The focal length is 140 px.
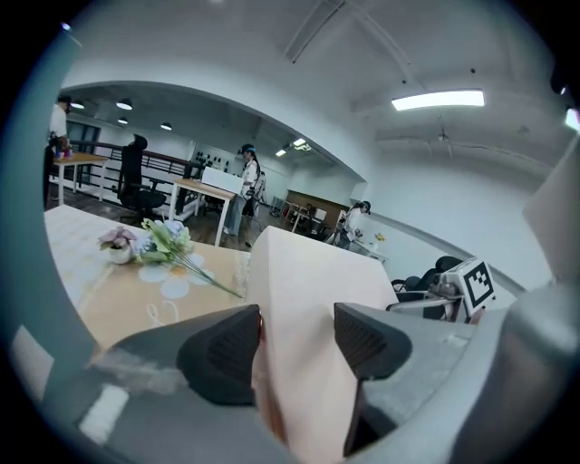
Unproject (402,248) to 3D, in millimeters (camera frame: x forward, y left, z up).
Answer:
(2135, -1972, -232)

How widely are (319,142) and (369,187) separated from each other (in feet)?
5.174

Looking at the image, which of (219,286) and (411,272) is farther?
(411,272)

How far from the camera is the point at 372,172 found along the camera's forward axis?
281.6 centimetres

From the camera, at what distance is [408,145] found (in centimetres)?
206.1

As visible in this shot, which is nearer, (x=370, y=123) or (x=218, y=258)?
(x=218, y=258)

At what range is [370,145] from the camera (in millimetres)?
2550

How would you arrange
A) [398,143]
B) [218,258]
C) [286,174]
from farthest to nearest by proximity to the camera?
[286,174]
[398,143]
[218,258]

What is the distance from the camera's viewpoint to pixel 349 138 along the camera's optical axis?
233.9cm

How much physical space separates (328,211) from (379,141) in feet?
7.580

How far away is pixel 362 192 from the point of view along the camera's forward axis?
9.681ft

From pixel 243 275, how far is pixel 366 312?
1.189 feet

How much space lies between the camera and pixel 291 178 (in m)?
6.079

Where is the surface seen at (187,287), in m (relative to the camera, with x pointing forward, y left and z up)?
(0.244, 0.236, -0.113)

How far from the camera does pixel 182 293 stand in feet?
0.743

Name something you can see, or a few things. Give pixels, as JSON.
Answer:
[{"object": "strip light", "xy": [439, 99]}]

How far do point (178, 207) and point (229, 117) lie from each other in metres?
4.805

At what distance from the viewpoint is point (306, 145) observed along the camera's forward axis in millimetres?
3827
